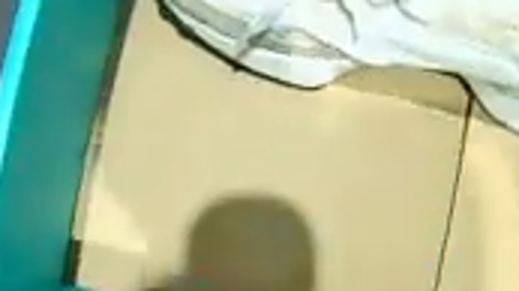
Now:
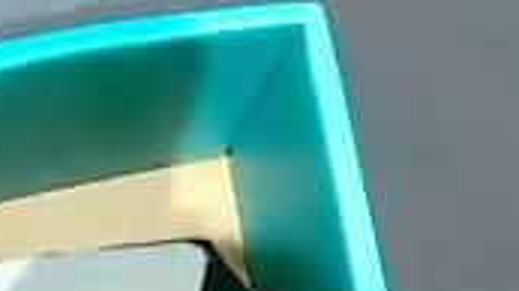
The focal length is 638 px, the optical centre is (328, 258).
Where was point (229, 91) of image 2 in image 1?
out of view
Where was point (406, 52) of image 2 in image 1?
out of view
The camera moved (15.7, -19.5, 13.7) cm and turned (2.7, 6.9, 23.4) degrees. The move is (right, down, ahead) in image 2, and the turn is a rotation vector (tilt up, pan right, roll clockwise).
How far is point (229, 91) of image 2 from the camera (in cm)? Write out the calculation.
In image 1: out of view, so can't triangulate
Depth ~ 19.8 cm
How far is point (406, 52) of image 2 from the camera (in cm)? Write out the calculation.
In image 1: out of view, so can't triangulate
Depth ~ 32.3 cm
